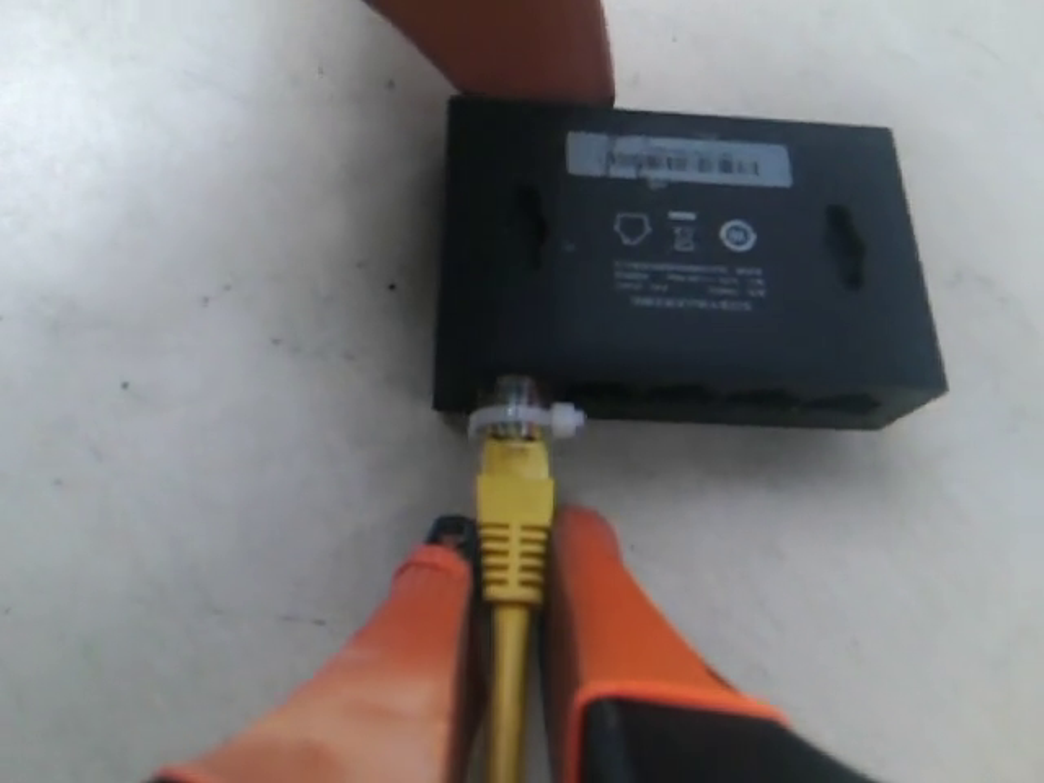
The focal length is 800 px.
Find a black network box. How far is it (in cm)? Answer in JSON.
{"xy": [672, 268], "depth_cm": 12.6}
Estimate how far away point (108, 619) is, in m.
0.12
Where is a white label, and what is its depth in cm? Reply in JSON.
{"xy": [708, 162], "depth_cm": 13.6}
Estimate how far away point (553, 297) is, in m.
0.12
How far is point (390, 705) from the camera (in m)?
0.07
